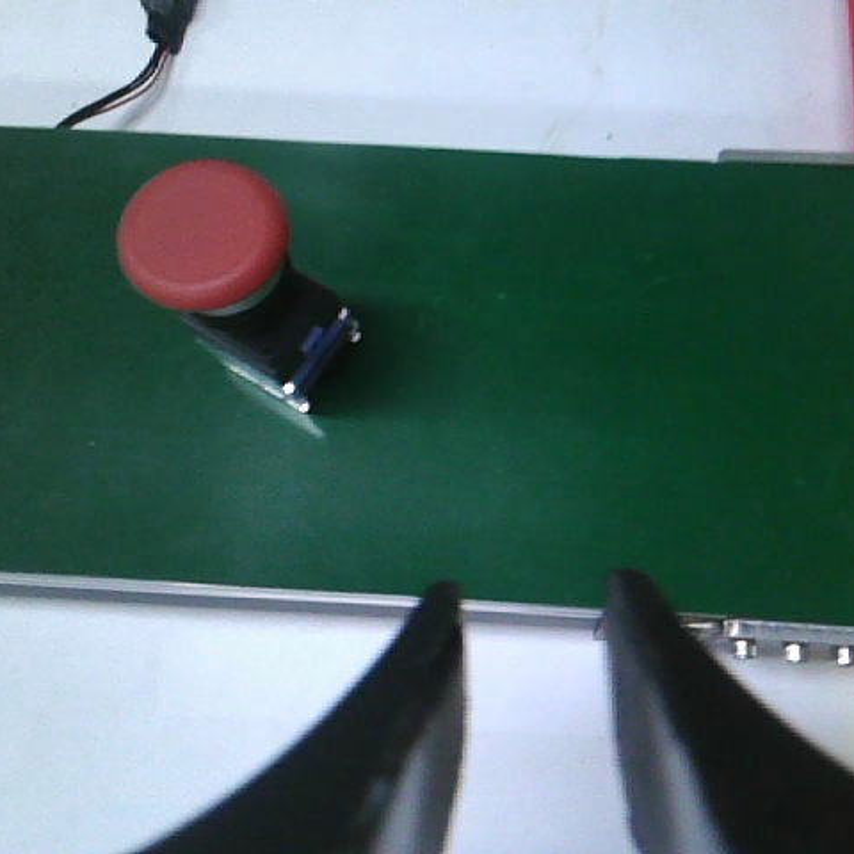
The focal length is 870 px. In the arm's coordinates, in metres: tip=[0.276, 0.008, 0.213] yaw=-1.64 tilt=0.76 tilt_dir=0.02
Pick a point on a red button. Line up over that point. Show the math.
Red button: at (205, 230)
Where the gripper would land: (594, 724)
Gap right in the image ~ -0.074 m
Gap up in the image ~ 0.096 m
Image right, in the arm's axes = (cos(yaw), sin(yaw)) = (cos(-1.64), sin(-1.64)) = (-0.069, -0.998)
Image up, in the arm's axes = (-sin(yaw), cos(yaw)) = (0.998, -0.069)
Move = gap right * image right + gap up * image up = -0.074 * (-0.069, -0.998) + 0.096 * (0.998, -0.069) = (0.101, 0.067) m
Goal = tip + move = (0.276, 0.008) + (0.101, 0.067) = (0.377, 0.075) m
Distance to move = sqrt(0.101**2 + 0.067**2) = 0.121 m
Lined up already (within 0.02 m)? 0.121 >= 0.02, so no
